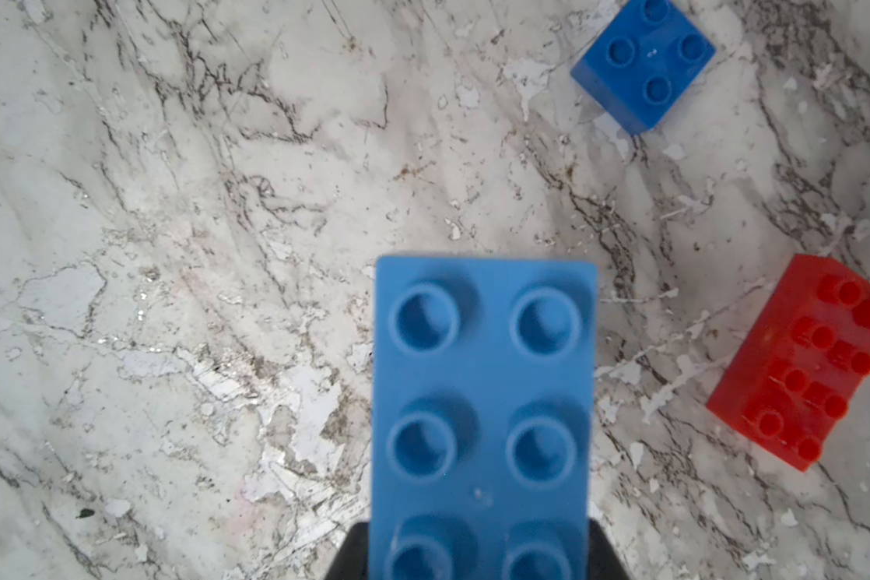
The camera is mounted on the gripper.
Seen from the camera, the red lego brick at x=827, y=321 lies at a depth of 7 inches.
